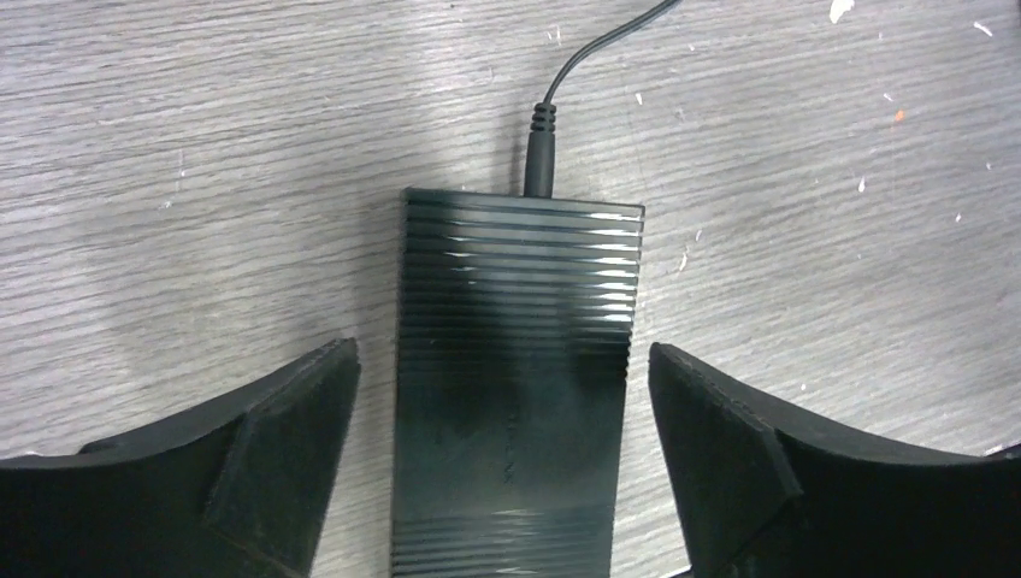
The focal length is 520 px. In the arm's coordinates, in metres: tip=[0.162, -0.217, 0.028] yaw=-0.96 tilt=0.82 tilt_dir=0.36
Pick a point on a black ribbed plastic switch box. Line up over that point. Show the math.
Black ribbed plastic switch box: pixel (519, 271)
Going straight down, the gripper lands at: (501, 354)
Error right in the picture ≈ 0.001 m
Error up in the picture ≈ 0.025 m
Picture right, in the arm's axes = (cos(yaw), sin(yaw)) = (cos(-0.96), sin(-0.96)) = (0.574, -0.819)
Picture up, in the arm's axes = (-sin(yaw), cos(yaw)) = (0.819, 0.574)
Move = error right * picture right + error up * picture up = 0.001 * (0.574, -0.819) + 0.025 * (0.819, 0.574) = (0.021, 0.014) m
Goal = tip + move = (0.162, -0.217) + (0.021, 0.014) = (0.183, -0.203) m
Distance to move = sqrt(0.021^2 + 0.014^2) = 0.025 m
Lined up already (within 0.02 m)? 0.025 >= 0.02, so no
